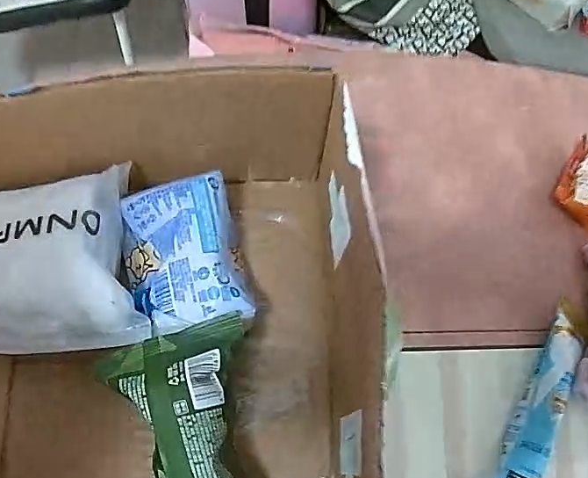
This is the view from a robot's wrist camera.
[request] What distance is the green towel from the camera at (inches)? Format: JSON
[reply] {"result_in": null}
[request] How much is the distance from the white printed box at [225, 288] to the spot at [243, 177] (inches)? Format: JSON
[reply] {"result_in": null}
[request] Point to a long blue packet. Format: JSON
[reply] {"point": [529, 427]}
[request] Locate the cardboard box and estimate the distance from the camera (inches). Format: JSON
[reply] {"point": [363, 329], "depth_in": 9.1}
